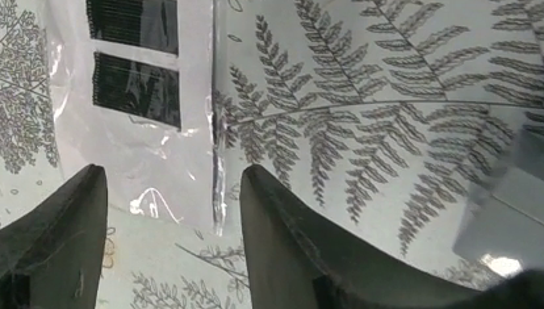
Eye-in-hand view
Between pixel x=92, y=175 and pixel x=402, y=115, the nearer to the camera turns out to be pixel x=92, y=175.
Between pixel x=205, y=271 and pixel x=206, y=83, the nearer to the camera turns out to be pixel x=206, y=83.
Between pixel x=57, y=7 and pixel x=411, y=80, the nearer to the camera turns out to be pixel x=411, y=80.
